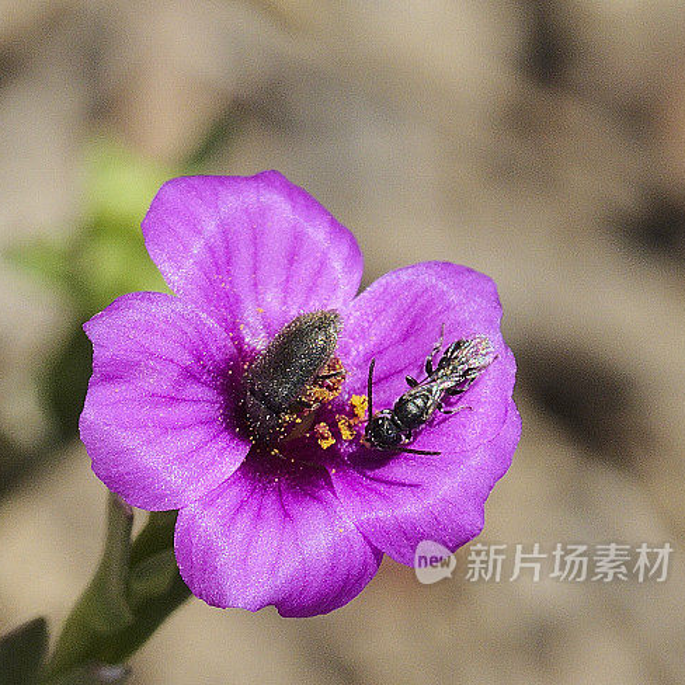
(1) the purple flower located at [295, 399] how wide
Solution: Approximately 0.020m.
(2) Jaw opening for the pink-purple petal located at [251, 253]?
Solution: Looks like 0.010m.
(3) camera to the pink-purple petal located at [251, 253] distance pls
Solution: About 0.087m from the camera.
